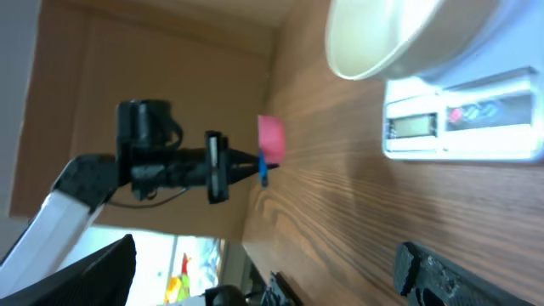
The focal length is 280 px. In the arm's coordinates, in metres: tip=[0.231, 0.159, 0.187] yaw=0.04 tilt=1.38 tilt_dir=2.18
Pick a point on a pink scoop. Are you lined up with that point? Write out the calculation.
Pink scoop: pixel (270, 126)
Spot straight below the gripper: right of the picture
Gap right in the picture ≈ -0.200 m
Gap up in the picture ≈ 0.213 m
Picture right, in the arm's axes = (cos(yaw), sin(yaw)) = (cos(0.04), sin(0.04)) = (0.999, 0.040)
Picture up, in the arm's axes = (-sin(yaw), cos(yaw)) = (-0.040, 0.999)
Move = gap right · picture right + gap up · picture up = -0.200 · (0.999, 0.040) + 0.213 · (-0.040, 0.999) = (-0.208, 0.205) m
Goal = tip + move = (0.231, 0.159) + (-0.208, 0.205) = (0.023, 0.364) m
Distance to move = √((-0.208)² + 0.205²) = 0.292 m
Lined up (within 0.02 m)? 0.292 ≥ 0.02, so no
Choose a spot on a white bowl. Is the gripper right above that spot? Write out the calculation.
White bowl: pixel (393, 37)
Spot straight below the gripper: right of the picture
Gap right in the picture ≈ -0.037 m
Gap up in the picture ≈ 0.239 m
Picture right, in the arm's axes = (cos(yaw), sin(yaw)) = (cos(0.04), sin(0.04)) = (0.999, 0.040)
Picture up, in the arm's axes = (-sin(yaw), cos(yaw)) = (-0.040, 0.999)
Move = gap right · picture right + gap up · picture up = -0.037 · (0.999, 0.040) + 0.239 · (-0.040, 0.999) = (-0.047, 0.237) m
Goal = tip + move = (0.231, 0.159) + (-0.047, 0.237) = (0.184, 0.396) m
Distance to move = √((-0.047)² + 0.237²) = 0.242 m
Lined up (within 0.02 m)? 0.242 ≥ 0.02, so no
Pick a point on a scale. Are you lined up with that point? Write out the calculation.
Scale: pixel (463, 110)
Spot straight below the gripper: right of the picture
Gap right in the picture ≈ -0.018 m
Gap up in the picture ≈ 0.129 m
Picture right, in the arm's axes = (cos(yaw), sin(yaw)) = (cos(0.04), sin(0.04)) = (0.999, 0.040)
Picture up, in the arm's axes = (-sin(yaw), cos(yaw)) = (-0.040, 0.999)
Move = gap right · picture right + gap up · picture up = -0.018 · (0.999, 0.040) + 0.129 · (-0.040, 0.999) = (-0.023, 0.128) m
Goal = tip + move = (0.231, 0.159) + (-0.023, 0.128) = (0.208, 0.287) m
Distance to move = √((-0.023)² + 0.128²) = 0.130 m
Lined up (within 0.02 m)? 0.130 ≥ 0.02, so no
